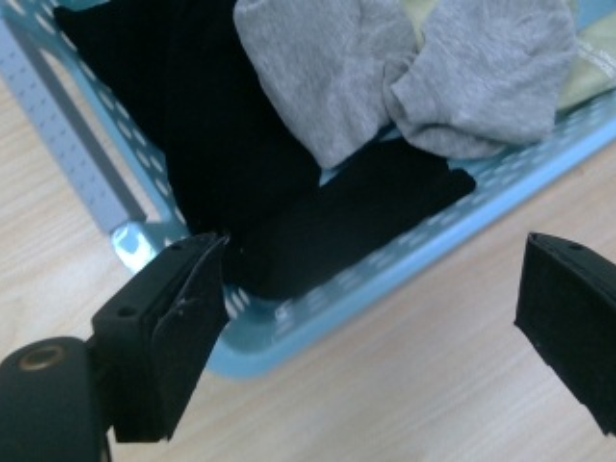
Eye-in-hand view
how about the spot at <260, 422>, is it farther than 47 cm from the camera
no
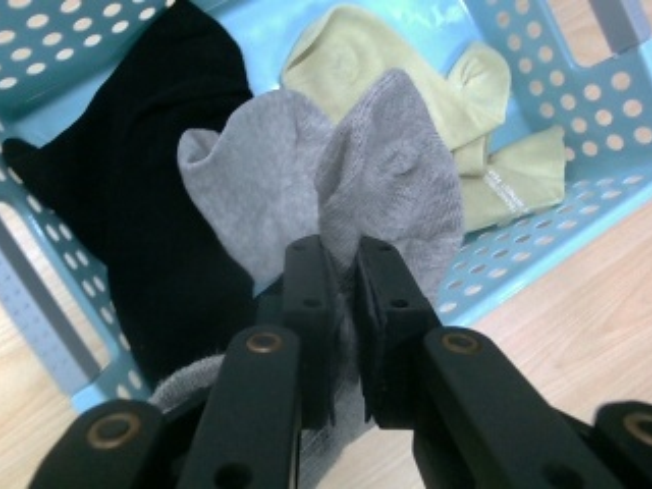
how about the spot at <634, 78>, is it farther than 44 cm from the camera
no
